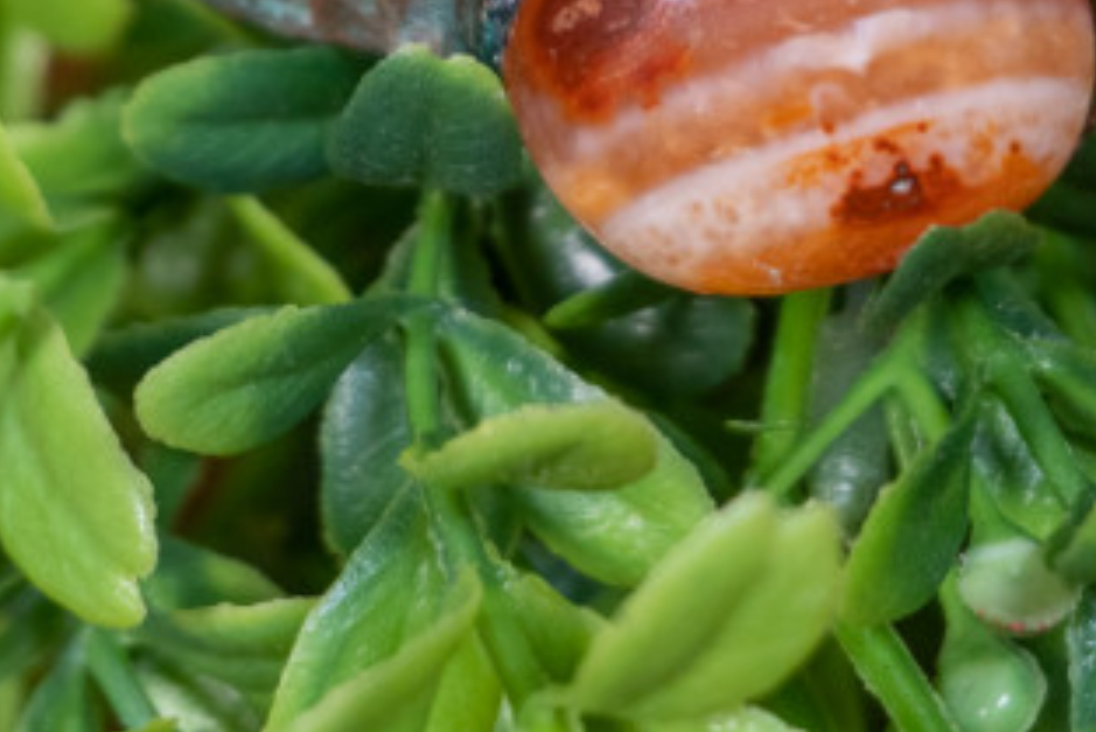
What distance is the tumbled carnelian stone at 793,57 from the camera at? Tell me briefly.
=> Depth: 145 mm.
